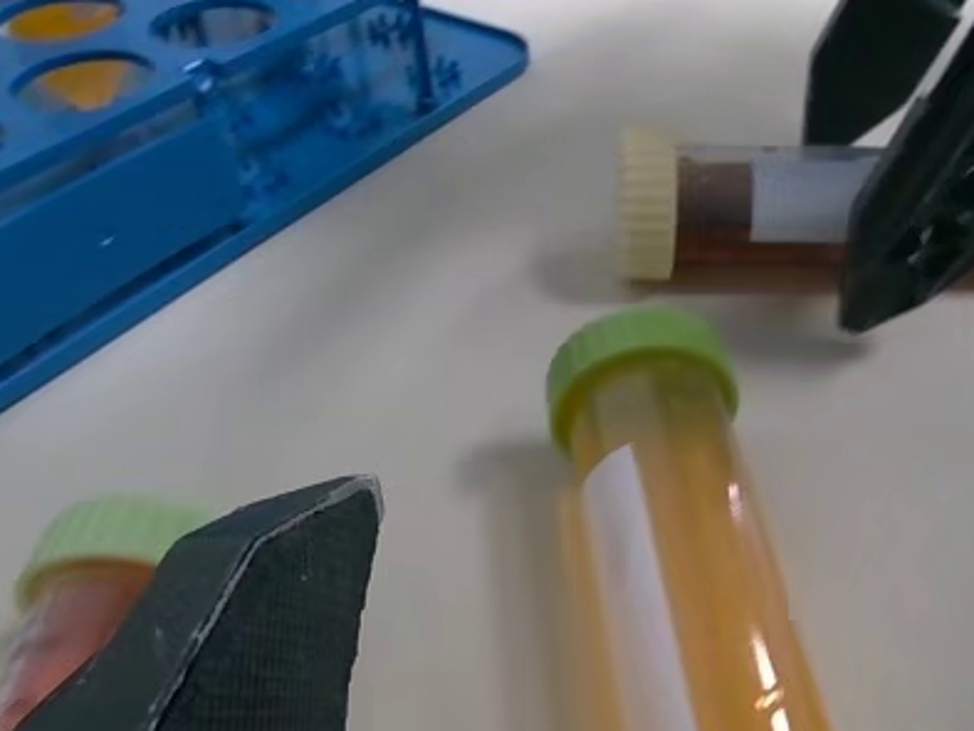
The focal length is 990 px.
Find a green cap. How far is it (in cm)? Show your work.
Location: (112, 527)
Endpoints: (28, 562), (192, 508)
Apparent size = √((192 - 28)² + (562 - 508)²) = 173 px
Real size ≈ 2.3 cm
Depth = focal length × real size / apparent size = 990 × 2.3 / 173 = 13.2 cm
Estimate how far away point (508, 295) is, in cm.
22.7
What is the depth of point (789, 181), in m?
0.206
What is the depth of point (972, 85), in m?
0.163
